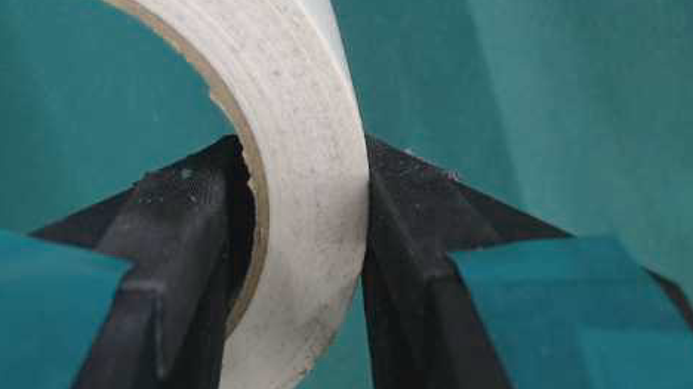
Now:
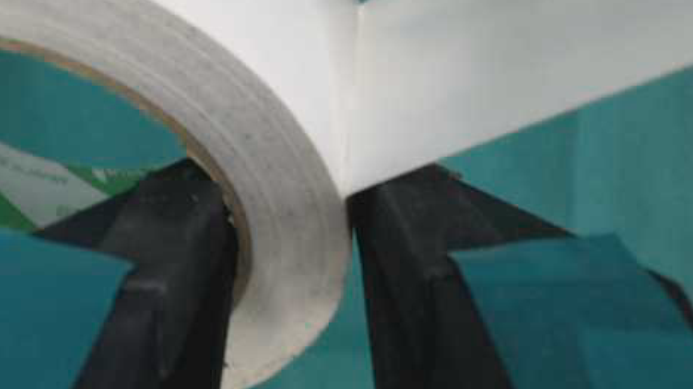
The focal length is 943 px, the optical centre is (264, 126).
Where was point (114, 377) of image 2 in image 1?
on the gripper
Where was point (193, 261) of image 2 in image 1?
on the gripper
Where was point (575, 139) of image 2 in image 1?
[505, 174]
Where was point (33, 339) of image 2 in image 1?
on the gripper
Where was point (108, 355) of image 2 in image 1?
on the gripper
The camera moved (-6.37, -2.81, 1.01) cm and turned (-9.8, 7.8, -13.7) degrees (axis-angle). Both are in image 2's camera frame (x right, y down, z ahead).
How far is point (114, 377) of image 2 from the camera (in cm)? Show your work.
Match in image 1: it moves with the camera, so can't triangulate
Depth by eye ≈ 7.0 cm
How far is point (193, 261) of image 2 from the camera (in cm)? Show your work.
Match in image 1: it moves with the camera, so can't triangulate
Depth by eye ≈ 9.9 cm
